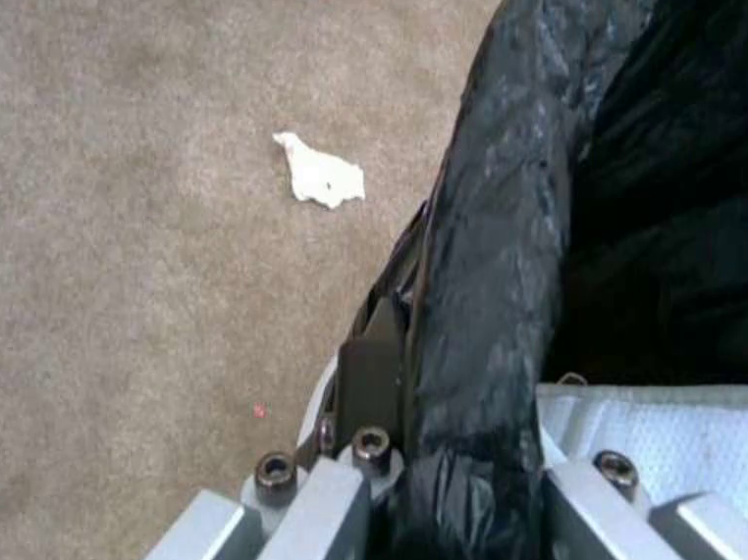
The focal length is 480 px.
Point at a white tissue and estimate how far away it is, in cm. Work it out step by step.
Pixel: (320, 176)
Opposite edges: (301, 201), (325, 153)
Size in the image = sqrt((325 - 301)^2 + (201 - 153)^2) = 54 px
Real size ≈ 6.7 cm
Depth = focal length * real size / size in the image = 480 * 6.7 / 54 = 59.6 cm
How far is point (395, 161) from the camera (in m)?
0.689
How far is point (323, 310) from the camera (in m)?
0.567
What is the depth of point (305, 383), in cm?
52.8
